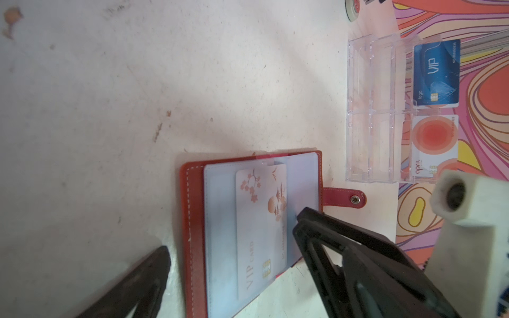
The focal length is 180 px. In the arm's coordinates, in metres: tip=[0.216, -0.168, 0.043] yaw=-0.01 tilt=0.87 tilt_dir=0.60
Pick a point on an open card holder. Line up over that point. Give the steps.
Open card holder: at (196, 220)
Spot straight below the gripper: (226, 242)
Offset right in the picture ≈ -0.019 m
Offset up in the picture ≈ 0.017 m
Picture right, in the arm's axes = (cos(yaw), sin(yaw)) = (cos(-0.01), sin(-0.01)) = (1.000, -0.010)
Picture up, in the arm's axes = (-sin(yaw), cos(yaw)) = (0.010, 1.000)
Move = offset right × picture right + offset up × picture up = -0.019 × (1.000, -0.010) + 0.017 × (0.010, 1.000) = (-0.019, 0.017) m
Goal = tip + move = (0.216, -0.168) + (-0.019, 0.017) = (0.197, -0.151) m
Length of the move = √((-0.019)² + 0.017²) = 0.025 m
Lined up before moving (within 0.02 m)? 0.025 ≥ 0.02, so no
